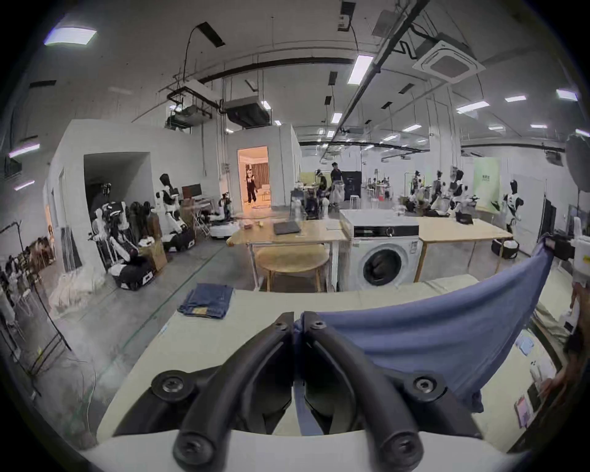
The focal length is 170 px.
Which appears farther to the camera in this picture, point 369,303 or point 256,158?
point 256,158

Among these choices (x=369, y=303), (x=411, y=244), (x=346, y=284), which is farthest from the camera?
(x=346, y=284)

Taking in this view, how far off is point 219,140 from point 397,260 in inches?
237.03

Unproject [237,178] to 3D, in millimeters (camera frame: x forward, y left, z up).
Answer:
(5863, 2052, 2070)

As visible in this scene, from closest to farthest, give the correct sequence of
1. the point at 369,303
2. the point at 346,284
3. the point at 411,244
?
the point at 369,303
the point at 411,244
the point at 346,284

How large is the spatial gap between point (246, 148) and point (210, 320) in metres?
6.056

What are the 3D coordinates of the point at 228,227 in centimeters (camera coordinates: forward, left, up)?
(347.2, 139.4, 18.8)

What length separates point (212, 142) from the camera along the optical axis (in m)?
4.795

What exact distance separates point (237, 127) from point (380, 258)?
6.540m

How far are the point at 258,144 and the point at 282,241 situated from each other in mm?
5336

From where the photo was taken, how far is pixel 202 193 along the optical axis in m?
4.989

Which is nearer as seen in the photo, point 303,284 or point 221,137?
point 303,284

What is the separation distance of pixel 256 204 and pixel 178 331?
6148 millimetres

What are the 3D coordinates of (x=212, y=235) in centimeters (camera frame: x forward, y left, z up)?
(353.9, 179.6, 1.6)

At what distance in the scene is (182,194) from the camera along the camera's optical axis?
13.745 ft

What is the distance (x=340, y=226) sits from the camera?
1.560 meters

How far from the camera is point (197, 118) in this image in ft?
13.008

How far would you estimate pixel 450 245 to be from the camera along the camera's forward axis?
268.3 cm

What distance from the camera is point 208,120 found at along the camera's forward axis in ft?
14.286

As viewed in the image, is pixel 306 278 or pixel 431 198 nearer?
pixel 306 278

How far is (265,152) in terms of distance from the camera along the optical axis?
5.872 m

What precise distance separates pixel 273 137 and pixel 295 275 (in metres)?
5.092

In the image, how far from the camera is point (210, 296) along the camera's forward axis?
2.764 feet
